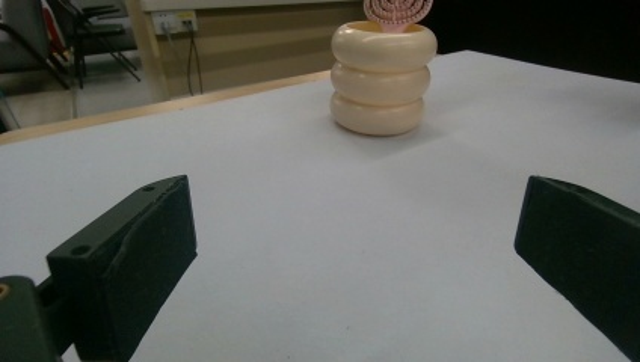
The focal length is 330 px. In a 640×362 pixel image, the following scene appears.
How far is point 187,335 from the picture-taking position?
0.16m

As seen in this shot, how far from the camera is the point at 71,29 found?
2928 mm

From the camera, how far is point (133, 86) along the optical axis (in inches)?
107.94

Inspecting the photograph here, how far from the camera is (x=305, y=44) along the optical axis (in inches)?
65.88

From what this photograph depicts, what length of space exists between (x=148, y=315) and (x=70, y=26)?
12.732 ft

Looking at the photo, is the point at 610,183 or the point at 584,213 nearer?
the point at 584,213

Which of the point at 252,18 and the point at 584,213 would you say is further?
the point at 252,18

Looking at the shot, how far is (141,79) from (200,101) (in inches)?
114.15

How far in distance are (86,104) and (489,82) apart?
278.2cm

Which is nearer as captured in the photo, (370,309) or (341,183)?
(370,309)

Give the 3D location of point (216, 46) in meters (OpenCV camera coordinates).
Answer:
(-0.468, -0.612, 1.475)

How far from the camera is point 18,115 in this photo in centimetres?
223.5

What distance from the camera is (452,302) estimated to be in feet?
0.57

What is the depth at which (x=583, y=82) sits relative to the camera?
1.638ft

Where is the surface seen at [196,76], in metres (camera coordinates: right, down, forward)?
(-0.564, -0.482, 1.496)

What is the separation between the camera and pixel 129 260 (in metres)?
0.06

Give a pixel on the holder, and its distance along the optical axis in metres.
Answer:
[384,77], 0.308 metres

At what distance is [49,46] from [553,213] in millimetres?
3909
